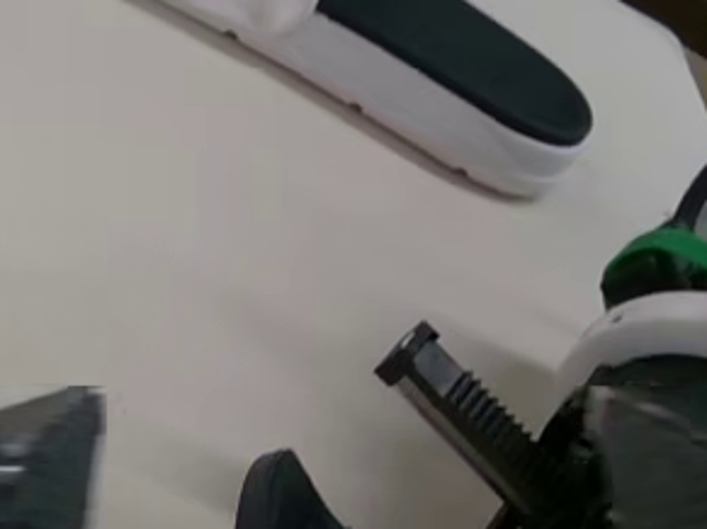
- Depth-wise, how much farther is the point at 428,391 than the point at 307,522?
A. 36.3 centimeters
B. 19.0 centimeters
C. 69.2 centimeters
D. 10.0 centimeters
- D
- Kindly provide the distance between the point at 365,86 and the point at 423,190.
A. 2.7 centimeters
B. 4.0 centimeters
- B
- Between the point at 307,522 and the point at 662,246, how far is it?
A. 14.3 centimeters
B. 24.2 centimeters
- A
- Looking at this photo, what's the depth of the point at 83,1?
A. 46.6 centimeters
B. 29.6 centimeters
- B
- Between the point at 406,129 and the point at 83,1, what's the distance?
A. 21.5 centimeters
B. 11.3 centimeters
- B
